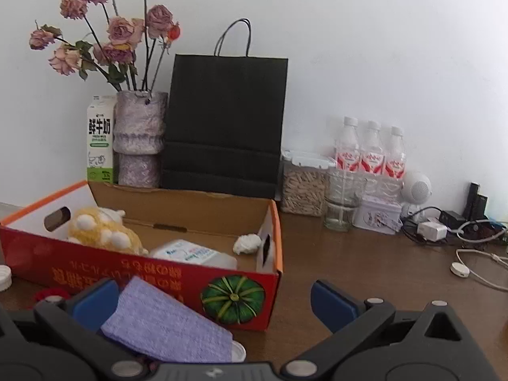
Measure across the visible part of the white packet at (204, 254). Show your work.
Real span ~ 9.4 cm
Opposite edges: (158, 247), (236, 260)
Span in the image = sqrt((236 - 158)**2 + (260 - 247)**2) = 79 px
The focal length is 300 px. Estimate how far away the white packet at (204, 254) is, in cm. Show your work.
Distance = focal length * real span / span in the image = 300 * 9.4 / 79 = 35.7 cm
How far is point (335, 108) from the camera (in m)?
0.650
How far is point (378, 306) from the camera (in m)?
0.080
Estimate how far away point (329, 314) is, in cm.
10.9
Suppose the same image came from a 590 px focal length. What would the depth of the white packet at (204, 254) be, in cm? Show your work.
Distance = focal length * real span / span in the image = 590 * 9.4 / 79 = 70.2 cm
